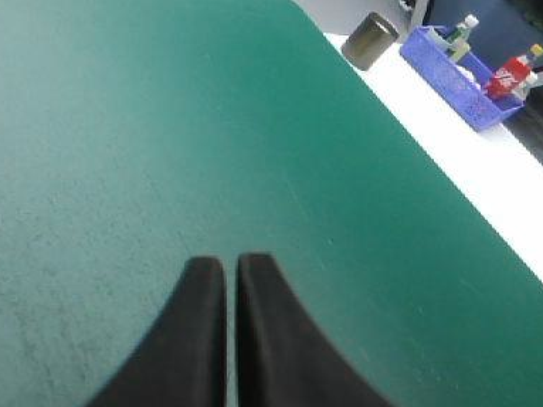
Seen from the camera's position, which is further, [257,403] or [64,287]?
[64,287]

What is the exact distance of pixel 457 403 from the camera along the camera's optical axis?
603 mm

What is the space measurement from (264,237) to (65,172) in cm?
17.7

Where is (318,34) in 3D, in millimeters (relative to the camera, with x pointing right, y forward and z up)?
(68, 999, 244)

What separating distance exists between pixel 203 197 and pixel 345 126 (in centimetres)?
30.8

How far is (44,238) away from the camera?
450mm

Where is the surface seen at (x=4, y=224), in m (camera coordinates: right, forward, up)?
(-0.167, 0.437, -0.014)

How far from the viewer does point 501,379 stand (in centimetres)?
66.9

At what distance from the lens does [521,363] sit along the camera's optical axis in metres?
0.711

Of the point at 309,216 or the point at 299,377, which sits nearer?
the point at 299,377

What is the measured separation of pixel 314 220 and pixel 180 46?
23.8 centimetres

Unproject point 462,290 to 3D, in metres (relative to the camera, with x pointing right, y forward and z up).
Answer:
(0.192, 0.739, -0.085)

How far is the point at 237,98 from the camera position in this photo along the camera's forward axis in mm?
726

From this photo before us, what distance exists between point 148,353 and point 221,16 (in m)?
0.794

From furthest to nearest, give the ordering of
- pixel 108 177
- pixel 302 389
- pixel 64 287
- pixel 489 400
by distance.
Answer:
pixel 489 400 → pixel 108 177 → pixel 64 287 → pixel 302 389

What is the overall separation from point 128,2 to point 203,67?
10.7 cm

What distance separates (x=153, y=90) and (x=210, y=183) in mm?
114

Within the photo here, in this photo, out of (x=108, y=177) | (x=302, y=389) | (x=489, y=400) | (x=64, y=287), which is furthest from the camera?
(x=489, y=400)

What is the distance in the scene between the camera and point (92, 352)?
1.373 ft

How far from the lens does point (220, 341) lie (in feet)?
0.324

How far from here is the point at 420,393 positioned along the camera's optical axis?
58.3cm

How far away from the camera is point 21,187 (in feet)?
1.524
